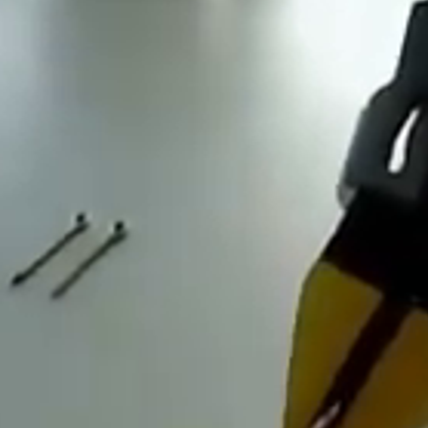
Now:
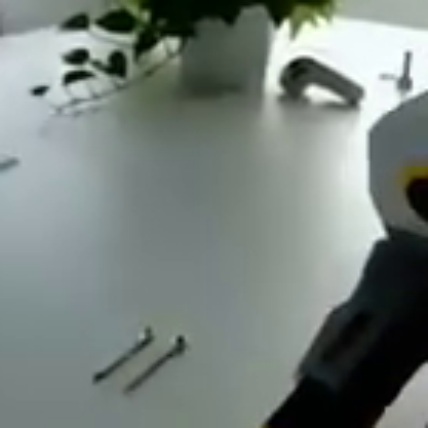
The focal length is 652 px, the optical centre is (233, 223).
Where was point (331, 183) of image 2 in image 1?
[280, 46]
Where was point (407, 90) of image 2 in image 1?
out of view
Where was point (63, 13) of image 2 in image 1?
out of view
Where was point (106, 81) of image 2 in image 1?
out of view
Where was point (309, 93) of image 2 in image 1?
out of view
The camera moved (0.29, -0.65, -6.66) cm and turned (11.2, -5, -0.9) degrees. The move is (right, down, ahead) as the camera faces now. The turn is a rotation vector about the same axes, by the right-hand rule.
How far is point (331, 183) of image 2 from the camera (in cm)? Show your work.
Match in image 1: (280, 46)
Lens distortion: too large to triangulate
Depth ≈ 61.3 cm
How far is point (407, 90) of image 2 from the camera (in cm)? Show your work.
Match in image 1: out of view, so can't triangulate
Depth ≈ 105.1 cm
